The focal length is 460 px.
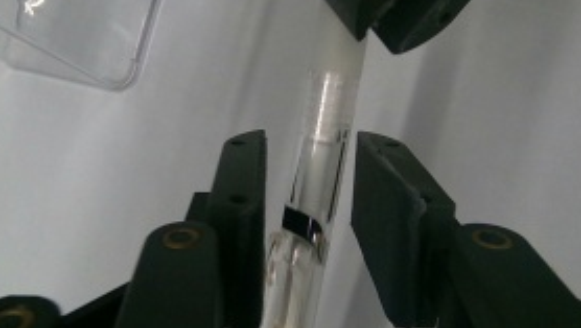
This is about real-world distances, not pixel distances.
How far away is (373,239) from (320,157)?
2.1cm

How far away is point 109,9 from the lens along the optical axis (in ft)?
0.580

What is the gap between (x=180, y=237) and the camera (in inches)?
2.80

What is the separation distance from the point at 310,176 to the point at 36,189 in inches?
4.95

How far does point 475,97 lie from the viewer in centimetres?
15.7

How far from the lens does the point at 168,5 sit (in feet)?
0.571

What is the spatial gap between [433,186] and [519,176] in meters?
0.087

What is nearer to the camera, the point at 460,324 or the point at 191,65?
the point at 460,324

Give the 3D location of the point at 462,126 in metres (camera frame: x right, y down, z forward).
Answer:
(0.059, -0.013, 0.156)

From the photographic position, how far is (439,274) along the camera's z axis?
7.7 centimetres

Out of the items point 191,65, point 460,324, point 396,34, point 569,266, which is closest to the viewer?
point 460,324

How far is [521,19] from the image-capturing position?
0.521 ft

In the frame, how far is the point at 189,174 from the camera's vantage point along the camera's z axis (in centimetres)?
16.5

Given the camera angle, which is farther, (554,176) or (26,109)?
(26,109)

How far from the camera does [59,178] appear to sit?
0.171 m

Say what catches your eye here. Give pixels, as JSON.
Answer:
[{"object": "clear pen", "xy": [314, 166]}]

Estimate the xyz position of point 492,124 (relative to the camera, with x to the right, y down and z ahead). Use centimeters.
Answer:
(6.8, -1.4, 15.5)

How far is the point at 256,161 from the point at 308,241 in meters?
0.023
